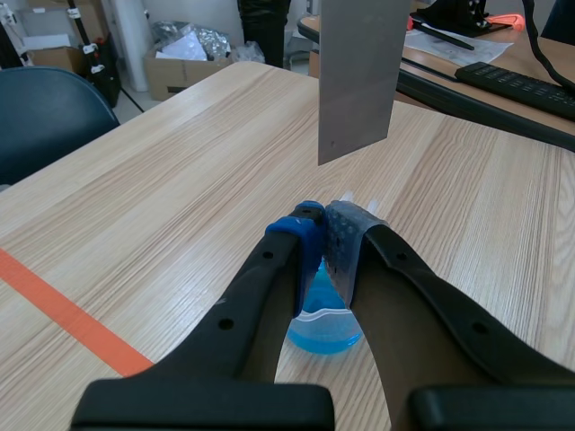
1. What distance separates the surface at (271, 201) from the camera?
40.2 cm
2. From the camera, how far is the surface at (143, 367)?
26.7 cm
3. I need to know which of the surface at (275, 85) and the surface at (389, 316) is farther from the camera.
the surface at (275, 85)
